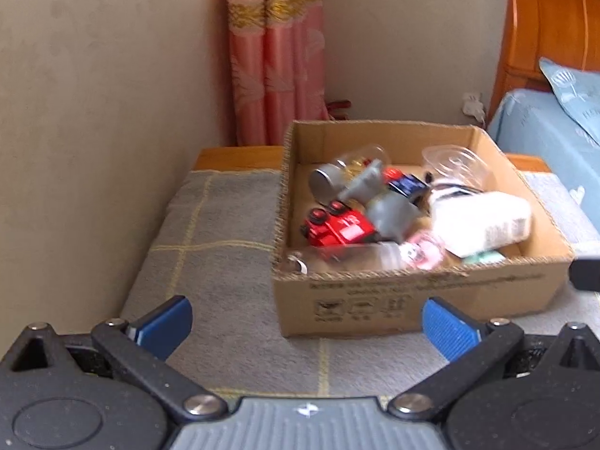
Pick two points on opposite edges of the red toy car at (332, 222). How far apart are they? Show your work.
Physical size ≈ 6.0 cm
Opposite edges: (302, 225), (368, 220)
Apparent size = √((368 - 302)² + (225 - 220)²) = 66 px
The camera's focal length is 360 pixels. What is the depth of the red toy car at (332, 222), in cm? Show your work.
Distance from the camera = focal length · physical size / apparent size = 360 · 6.0 / 66 = 32.7 cm
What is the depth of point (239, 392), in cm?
24.0
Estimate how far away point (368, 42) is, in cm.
120.8
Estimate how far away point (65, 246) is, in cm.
23.1
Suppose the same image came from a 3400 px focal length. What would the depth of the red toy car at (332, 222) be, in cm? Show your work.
Distance from the camera = focal length · physical size / apparent size = 3400 · 6.0 / 66 = 309.1 cm
